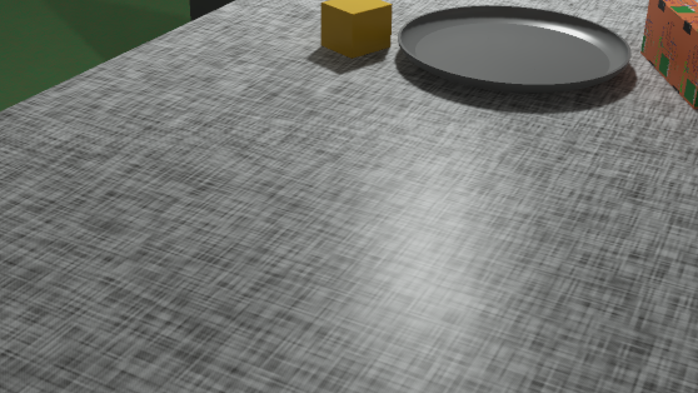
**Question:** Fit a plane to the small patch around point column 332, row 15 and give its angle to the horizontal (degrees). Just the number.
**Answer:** 90

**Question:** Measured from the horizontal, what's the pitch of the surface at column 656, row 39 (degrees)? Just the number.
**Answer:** 90

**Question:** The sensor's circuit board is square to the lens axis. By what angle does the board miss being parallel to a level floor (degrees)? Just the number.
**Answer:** 61

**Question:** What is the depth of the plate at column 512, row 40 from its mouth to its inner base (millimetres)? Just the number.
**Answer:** 14

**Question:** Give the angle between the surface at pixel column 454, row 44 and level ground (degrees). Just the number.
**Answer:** 0

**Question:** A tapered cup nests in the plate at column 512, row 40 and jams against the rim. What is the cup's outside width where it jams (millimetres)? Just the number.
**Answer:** 224

